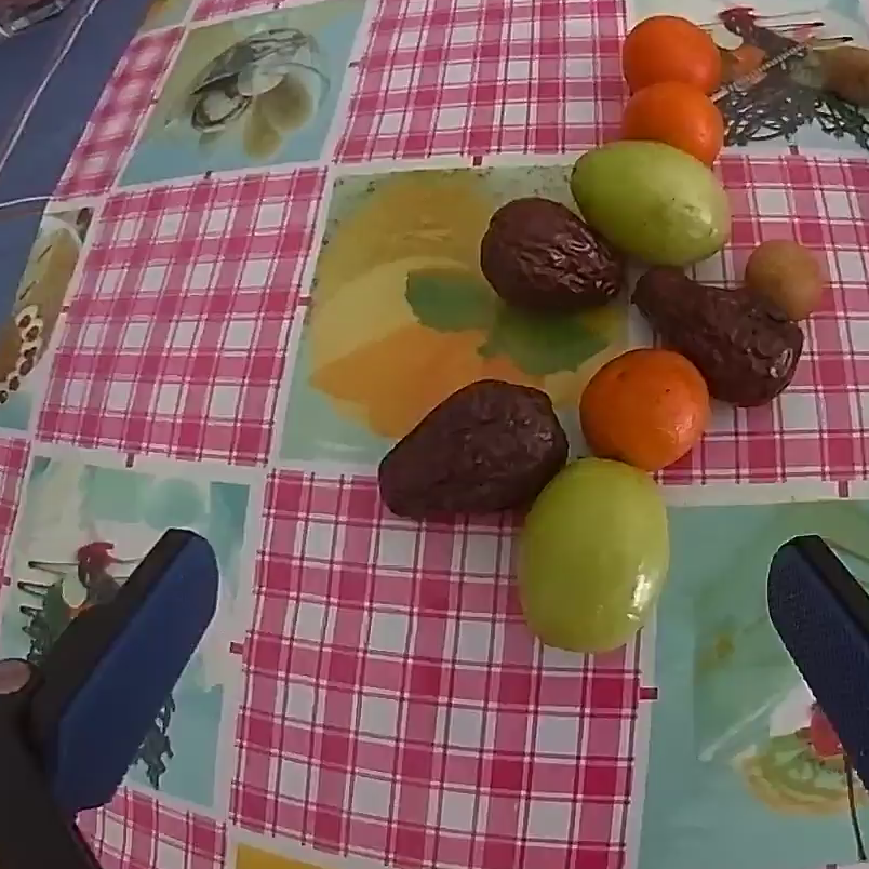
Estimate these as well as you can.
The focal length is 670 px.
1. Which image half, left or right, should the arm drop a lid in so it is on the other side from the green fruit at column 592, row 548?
left
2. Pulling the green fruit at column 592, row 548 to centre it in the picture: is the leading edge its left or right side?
left
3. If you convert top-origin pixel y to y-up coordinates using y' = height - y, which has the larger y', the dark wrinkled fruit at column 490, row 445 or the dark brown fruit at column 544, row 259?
the dark brown fruit
